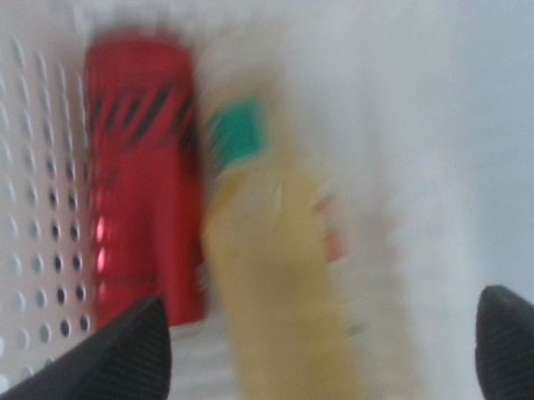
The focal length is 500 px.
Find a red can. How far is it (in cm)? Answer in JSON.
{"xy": [144, 189], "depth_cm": 25.3}
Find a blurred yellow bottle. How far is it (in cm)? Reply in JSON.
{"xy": [277, 278], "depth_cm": 22.5}
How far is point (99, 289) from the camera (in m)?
0.255
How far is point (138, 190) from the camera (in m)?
0.252
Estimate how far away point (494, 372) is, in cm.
10.8
